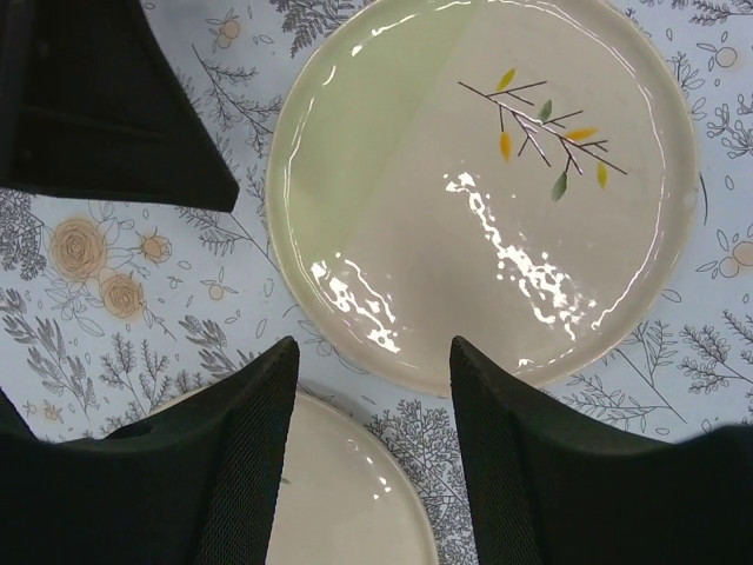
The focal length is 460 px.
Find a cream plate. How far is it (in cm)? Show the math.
Location: (482, 173)
Edge pixels: (267, 197), (695, 197)
Span in pixels = 695 - 267 = 428 px
Actual span: about 22.1 cm
Distance = focal length * actual span / span in pixels = 460 * 22.1 / 428 = 23.8 cm
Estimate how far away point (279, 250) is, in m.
0.262
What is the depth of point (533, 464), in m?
0.067
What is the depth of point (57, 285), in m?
0.293
